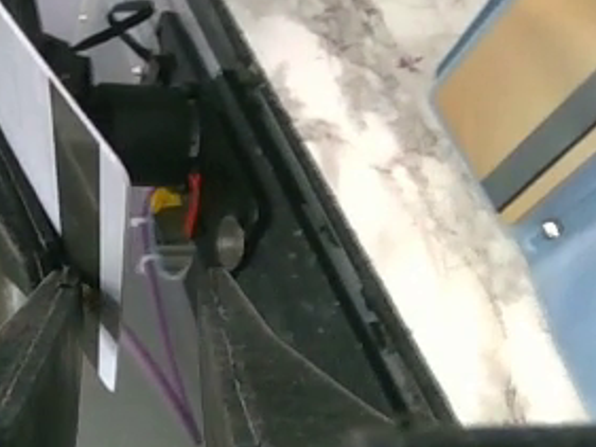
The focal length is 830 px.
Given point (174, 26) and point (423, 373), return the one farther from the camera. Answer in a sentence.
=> The more distant is point (174, 26).
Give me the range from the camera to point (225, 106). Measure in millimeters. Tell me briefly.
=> About 470 millimetres.
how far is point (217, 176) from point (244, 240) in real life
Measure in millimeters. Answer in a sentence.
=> My estimate is 50 millimetres.
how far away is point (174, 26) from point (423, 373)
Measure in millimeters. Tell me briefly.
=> Around 307 millimetres.
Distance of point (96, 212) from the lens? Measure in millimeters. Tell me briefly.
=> Looks like 126 millimetres.
